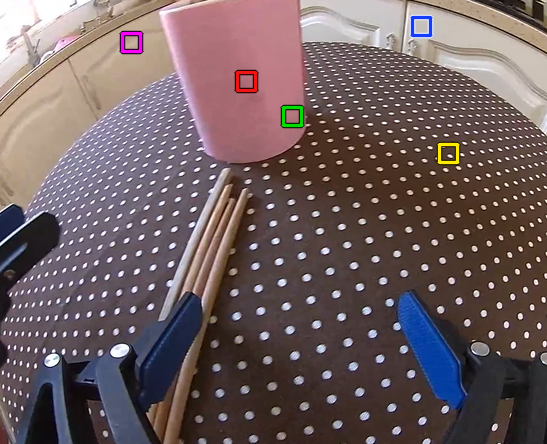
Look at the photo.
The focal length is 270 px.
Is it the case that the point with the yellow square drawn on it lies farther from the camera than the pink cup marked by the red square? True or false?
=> True.
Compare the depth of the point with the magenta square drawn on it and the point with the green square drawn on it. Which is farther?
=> That's the point with the magenta square drawn on it.
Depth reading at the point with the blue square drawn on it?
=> It's roughly 374 mm from the lens.
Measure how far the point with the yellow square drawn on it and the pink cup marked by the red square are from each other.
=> Around 150 mm.
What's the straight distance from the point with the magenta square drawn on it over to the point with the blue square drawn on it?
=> Approximately 878 mm.
